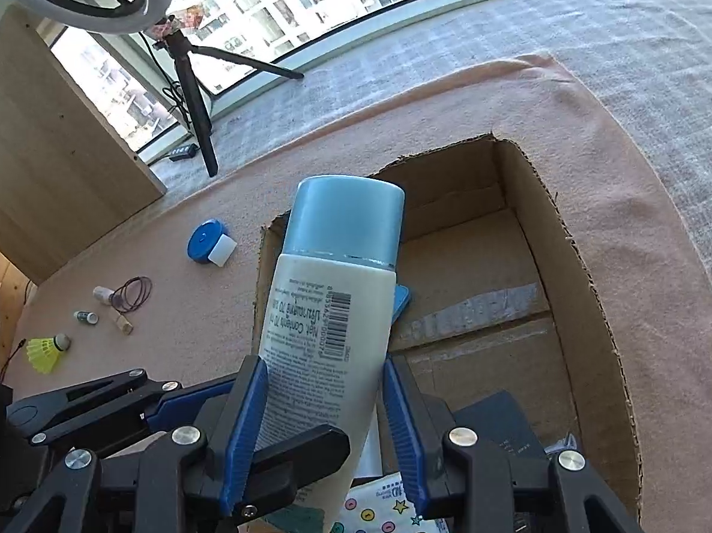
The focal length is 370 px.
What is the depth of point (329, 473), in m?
0.106
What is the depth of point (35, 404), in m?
0.119
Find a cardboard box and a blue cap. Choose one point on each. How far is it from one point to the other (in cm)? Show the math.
Cardboard box: pixel (502, 310), depth ~ 19.8 cm
Blue cap: pixel (343, 218), depth ~ 11.7 cm
Gap in the image plane ~ 10.6 cm
Depth gap = 19.8 - 11.7 = 8.1 cm
Distance = sqrt(gap in the image plane**2 + depth gap**2) = sqrt(10.6**2 + 8.1**2) = 13.3 cm
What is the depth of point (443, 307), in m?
0.219
